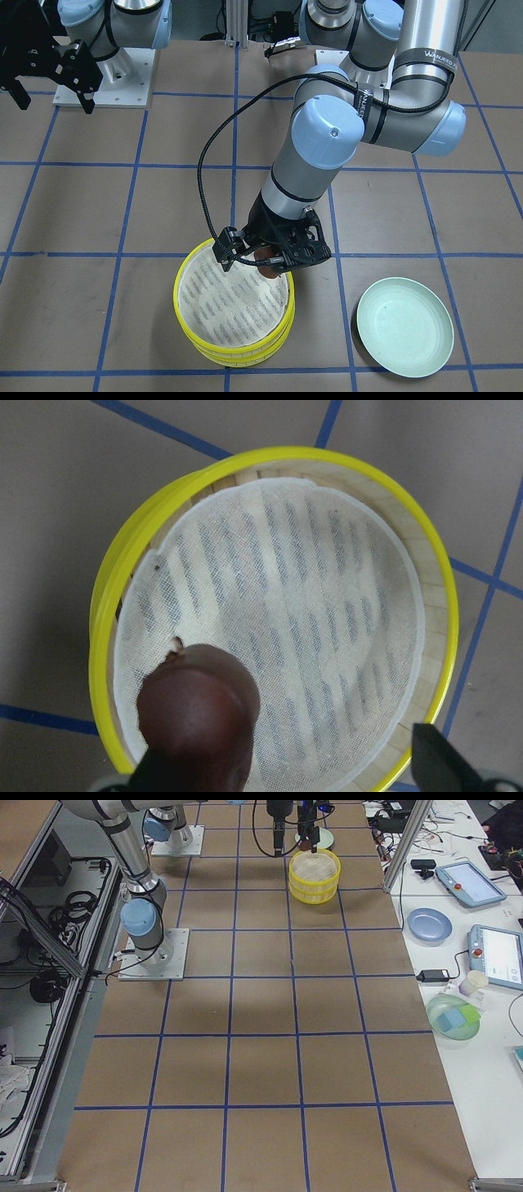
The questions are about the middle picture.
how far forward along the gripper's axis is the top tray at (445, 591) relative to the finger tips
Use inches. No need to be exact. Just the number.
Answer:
3
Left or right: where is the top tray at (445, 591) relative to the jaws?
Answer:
right
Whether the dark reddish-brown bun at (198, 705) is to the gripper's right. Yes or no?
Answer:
no
